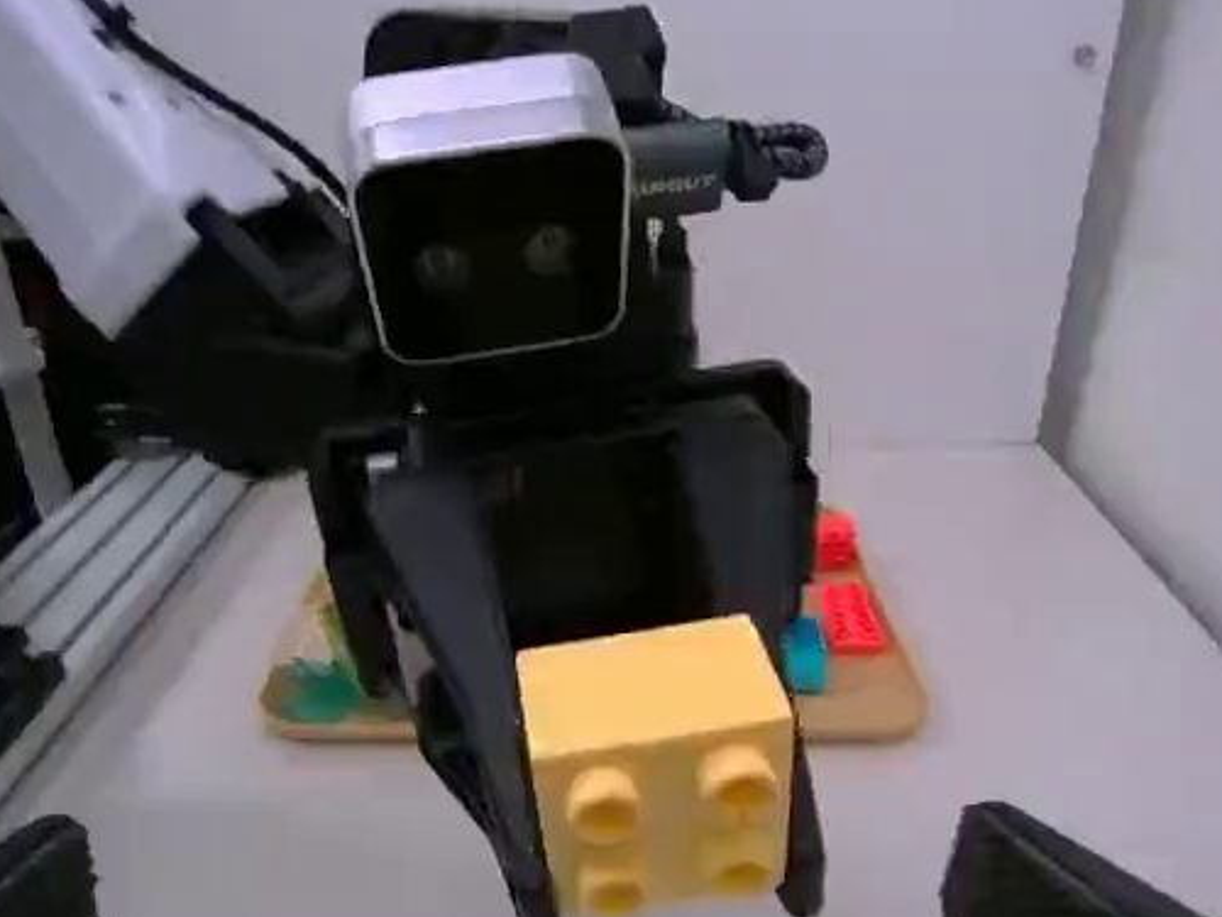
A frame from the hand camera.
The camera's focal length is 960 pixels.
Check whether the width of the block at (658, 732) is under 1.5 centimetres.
no
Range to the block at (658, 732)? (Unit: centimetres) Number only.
11.5
